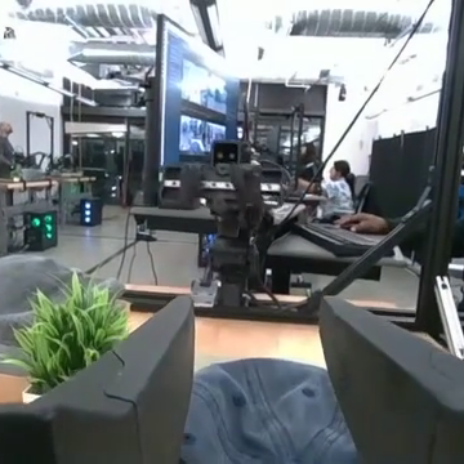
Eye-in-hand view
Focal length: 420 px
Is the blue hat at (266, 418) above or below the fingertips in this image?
Below.
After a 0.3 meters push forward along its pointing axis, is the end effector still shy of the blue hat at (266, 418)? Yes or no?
No.
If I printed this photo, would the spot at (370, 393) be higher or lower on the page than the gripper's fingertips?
Lower.
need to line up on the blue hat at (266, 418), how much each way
Right by 0.026 meters, down by 0.165 meters.
